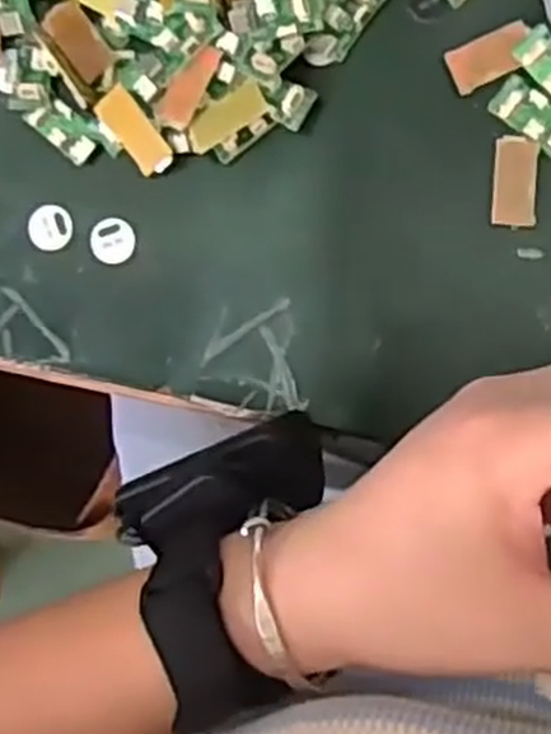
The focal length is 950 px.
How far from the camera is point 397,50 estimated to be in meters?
0.34

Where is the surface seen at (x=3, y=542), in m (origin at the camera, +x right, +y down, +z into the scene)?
(-0.333, 0.221, 1.222)

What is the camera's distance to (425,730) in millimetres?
241

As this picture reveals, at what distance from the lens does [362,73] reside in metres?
0.35

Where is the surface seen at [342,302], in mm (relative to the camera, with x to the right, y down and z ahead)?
(26, -23, 348)

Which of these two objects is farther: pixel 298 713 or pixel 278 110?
pixel 278 110

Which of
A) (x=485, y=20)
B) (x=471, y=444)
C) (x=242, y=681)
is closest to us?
(x=471, y=444)

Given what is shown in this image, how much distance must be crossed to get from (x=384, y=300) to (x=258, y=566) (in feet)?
0.39

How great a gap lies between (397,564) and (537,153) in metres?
0.17

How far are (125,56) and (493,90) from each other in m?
0.14

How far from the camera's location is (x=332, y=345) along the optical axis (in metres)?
0.35

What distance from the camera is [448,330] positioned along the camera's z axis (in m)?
0.34

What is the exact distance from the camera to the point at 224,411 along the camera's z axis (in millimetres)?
354

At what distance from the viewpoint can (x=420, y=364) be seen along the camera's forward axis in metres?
0.34

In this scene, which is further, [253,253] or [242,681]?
[253,253]

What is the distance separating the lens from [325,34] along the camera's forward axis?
0.35 m

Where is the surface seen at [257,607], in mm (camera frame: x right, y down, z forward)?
(-4, 68, 265)

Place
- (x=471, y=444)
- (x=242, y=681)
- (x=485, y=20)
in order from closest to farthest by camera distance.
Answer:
(x=471, y=444), (x=242, y=681), (x=485, y=20)

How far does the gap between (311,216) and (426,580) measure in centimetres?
15.8

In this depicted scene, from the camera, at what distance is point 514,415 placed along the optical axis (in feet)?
0.77

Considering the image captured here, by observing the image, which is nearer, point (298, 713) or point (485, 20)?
point (298, 713)

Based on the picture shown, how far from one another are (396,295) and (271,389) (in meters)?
0.06

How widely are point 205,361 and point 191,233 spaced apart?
4.9cm
